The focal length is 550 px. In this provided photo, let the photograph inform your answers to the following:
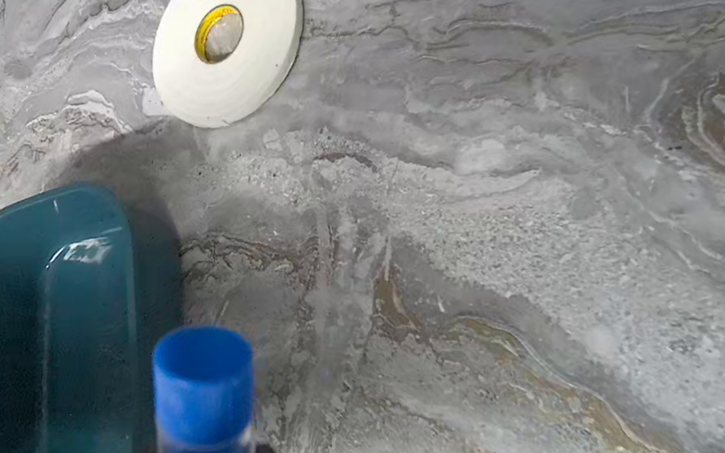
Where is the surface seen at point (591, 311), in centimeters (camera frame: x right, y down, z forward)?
(9.4, 3.3, 28.1)

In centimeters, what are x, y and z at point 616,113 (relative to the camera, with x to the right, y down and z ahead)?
(11.0, -5.1, 28.8)

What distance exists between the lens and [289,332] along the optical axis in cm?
32.6

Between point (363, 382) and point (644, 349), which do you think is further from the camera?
point (363, 382)

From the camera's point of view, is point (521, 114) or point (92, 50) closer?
point (521, 114)

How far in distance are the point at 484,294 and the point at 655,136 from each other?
0.321 ft

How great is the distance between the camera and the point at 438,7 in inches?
12.66

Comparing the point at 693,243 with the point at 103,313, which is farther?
the point at 103,313

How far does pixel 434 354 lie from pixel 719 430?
0.349 feet

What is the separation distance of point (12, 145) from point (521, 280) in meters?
0.43

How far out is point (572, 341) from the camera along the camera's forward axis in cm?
28.2

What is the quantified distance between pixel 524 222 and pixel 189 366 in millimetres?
237

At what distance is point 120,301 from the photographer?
14.50 inches

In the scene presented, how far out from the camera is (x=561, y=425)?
0.917ft

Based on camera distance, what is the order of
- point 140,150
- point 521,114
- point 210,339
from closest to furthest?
point 210,339
point 521,114
point 140,150

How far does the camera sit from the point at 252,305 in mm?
336

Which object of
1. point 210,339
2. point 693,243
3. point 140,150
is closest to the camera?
point 210,339

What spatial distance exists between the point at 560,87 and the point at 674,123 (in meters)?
0.05

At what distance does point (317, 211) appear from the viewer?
330 millimetres

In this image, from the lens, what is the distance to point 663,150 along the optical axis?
28.1 centimetres

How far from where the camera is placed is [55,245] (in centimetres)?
38.3

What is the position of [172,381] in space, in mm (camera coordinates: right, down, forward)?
(-28, 21, 77)
